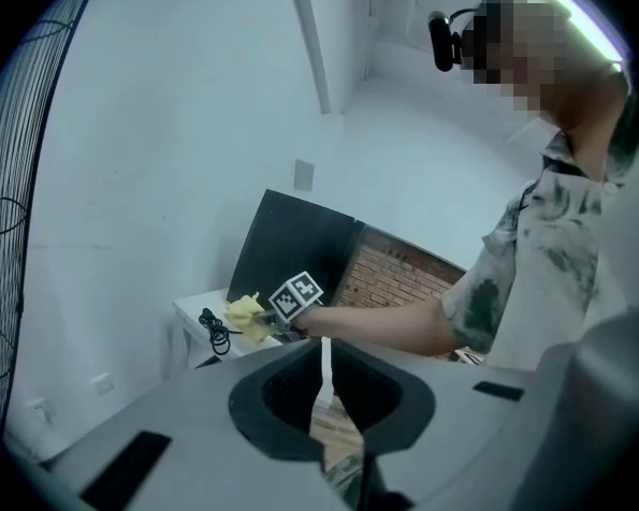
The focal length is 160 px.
Taking depth into account, what's the distance between the fridge at pixel (294, 248) and the cloth at pixel (243, 311)? (Unit: cm) -> approximately 24.5 centimeters
Taking depth into account, what's the distance between pixel (305, 218) and pixel (403, 223)? (Unit: cm) -> approximately 92.3 centimeters
Taking depth into account, what's the distance between pixel (423, 185) and pixel (426, 237)? (Unit: cm) -> approximately 42.8 centimeters
Taking depth into account, what's the distance between pixel (273, 157) and pixel (242, 341)? (Unit: cm) -> approximately 92.7 centimeters
From the camera, how far is the cloth at pixel (243, 311)? (Unit: cm) -> approximately 38.7 centimeters
What distance is the fridge at pixel (294, 248) from the camera at? (Unit: cm) -> approximately 52.1 centimeters
Is pixel (426, 237) in front of pixel (305, 218), as seen from the camera? -> no
